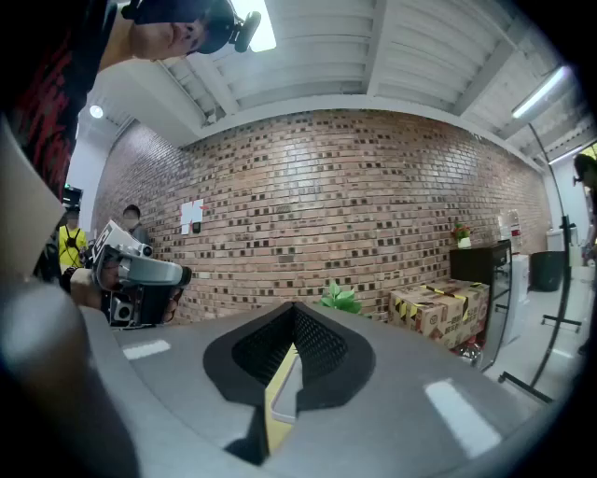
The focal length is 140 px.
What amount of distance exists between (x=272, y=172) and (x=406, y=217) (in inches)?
44.08

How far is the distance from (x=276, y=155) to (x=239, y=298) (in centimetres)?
125.4

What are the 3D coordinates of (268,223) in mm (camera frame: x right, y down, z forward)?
(-226, -99, 1069)

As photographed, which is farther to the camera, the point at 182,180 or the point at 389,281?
the point at 182,180

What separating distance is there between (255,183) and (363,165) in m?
0.903

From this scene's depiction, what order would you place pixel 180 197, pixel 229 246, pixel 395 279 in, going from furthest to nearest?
pixel 180 197, pixel 229 246, pixel 395 279

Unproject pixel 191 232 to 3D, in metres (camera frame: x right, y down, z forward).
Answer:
(-1.055, -0.034, 1.212)

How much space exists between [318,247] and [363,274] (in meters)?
0.371

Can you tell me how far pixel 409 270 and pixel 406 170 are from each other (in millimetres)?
801

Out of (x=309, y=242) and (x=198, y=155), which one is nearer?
(x=309, y=242)

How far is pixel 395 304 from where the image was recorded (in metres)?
0.752

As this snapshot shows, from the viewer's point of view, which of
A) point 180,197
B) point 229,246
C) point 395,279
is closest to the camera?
point 395,279

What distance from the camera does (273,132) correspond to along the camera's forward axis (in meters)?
1.164

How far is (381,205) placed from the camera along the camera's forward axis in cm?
94.2

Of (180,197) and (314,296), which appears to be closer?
(314,296)

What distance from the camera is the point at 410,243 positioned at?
0.874 m

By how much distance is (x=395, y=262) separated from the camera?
0.881 m

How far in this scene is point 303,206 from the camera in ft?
3.396

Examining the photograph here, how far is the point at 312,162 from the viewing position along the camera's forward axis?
106.3 centimetres

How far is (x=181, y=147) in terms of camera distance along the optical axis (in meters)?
1.427

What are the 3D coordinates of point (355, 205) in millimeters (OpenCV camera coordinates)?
(427, -223, 972)

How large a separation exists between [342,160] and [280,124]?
732mm

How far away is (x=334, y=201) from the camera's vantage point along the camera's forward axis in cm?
100.2
